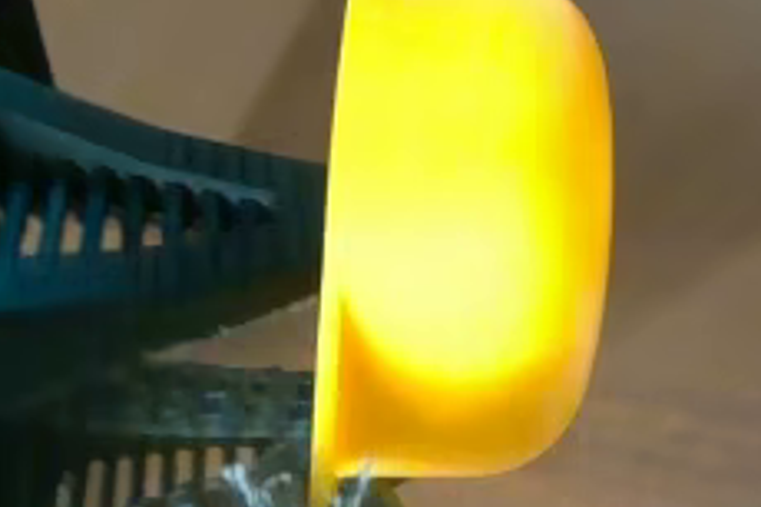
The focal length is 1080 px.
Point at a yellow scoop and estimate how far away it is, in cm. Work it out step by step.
Location: (464, 250)
Endpoints: (328, 228), (608, 251)
Span in the image = sqrt((608 - 328)^2 + (251 - 228)^2) = 281 px
Physical span ≈ 2.9 cm
Distance from the camera = focal length * physical span / span in the image = 1080 * 2.9 / 281 = 11.1 cm
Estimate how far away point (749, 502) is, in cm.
31.6
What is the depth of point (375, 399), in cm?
10.2
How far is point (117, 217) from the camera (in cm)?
14.1
